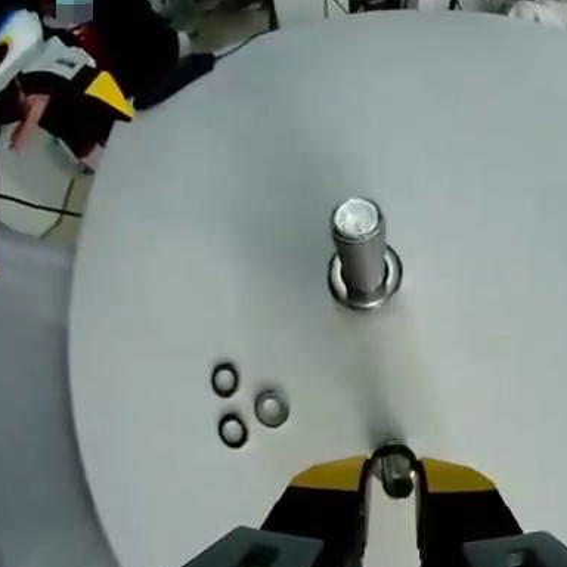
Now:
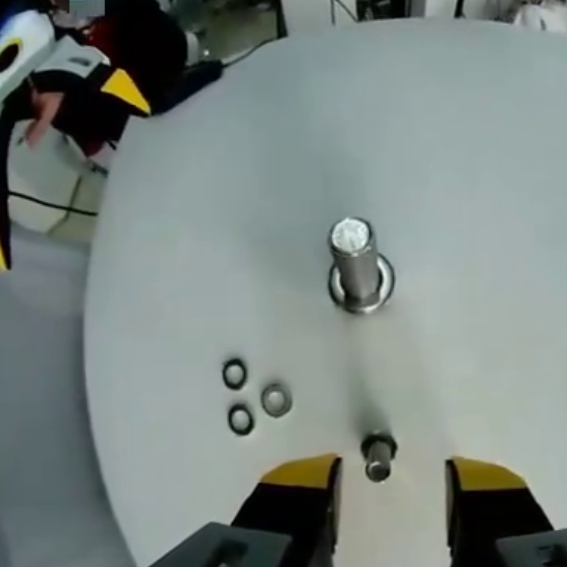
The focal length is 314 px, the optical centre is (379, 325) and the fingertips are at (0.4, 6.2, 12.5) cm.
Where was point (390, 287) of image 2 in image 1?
[397, 280]
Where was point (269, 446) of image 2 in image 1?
[265, 459]
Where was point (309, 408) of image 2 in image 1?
[308, 416]
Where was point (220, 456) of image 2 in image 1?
[211, 471]
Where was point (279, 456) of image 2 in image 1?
[288, 467]
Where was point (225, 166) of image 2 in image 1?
[215, 157]
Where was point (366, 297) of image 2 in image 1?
[372, 291]
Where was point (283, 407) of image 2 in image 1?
[279, 416]
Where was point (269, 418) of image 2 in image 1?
[264, 428]
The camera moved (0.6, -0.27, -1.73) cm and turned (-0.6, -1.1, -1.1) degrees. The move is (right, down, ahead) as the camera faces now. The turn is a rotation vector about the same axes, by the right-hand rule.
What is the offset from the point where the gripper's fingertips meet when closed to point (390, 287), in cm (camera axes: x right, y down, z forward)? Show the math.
Match in image 1: (397, 280)
Lens distortion: small
Corrected for the turn = (397, 280) rotated by (0.6, 1.1, 1.1) degrees = (404, 277)
Parallax in x = 404 - 390 = 14 px
Pixels from centre = 404 - 379 = 25 px
Depth = (focal length · move right - pixels from centre · move ahead) / parallax = (314 · 0.6 - 25 · (-1.73)) / 14 = (188.4 - (-43.25)) / 14 = 231.65 / 14 = 16.5 cm
Right of the camera = (x - centre x) · depth / focal length = (390 - 379) · 16.5 / 314 = 0.6 cm
Down from the camera = (y - centre y) · depth / focal length = (287 - 325) · 16.5 / 314 = -2.0 cm
Offset = (right, down, depth) - fingertips = (0.6, -2.0, 16.5) - (0.4, 6.2, 12.5) = (0.2, -8.2, 4.0) cm
Between the fingers? no
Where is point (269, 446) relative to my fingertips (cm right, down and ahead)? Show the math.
Match in image 1: (265, 459)
Lens distortion: too large to triangulate
Depth by eye ≈ 16.5 cm
Right of the camera ≈ -6.4 cm
Down from the camera ≈ 7.0 cm
Offset = (right, down, depth) - fingertips = (-6.4, 7.0, 16.5) - (0.4, 6.2, 12.5) = (-6.8, 0.8, 4.0) cm
Between the fingers? no
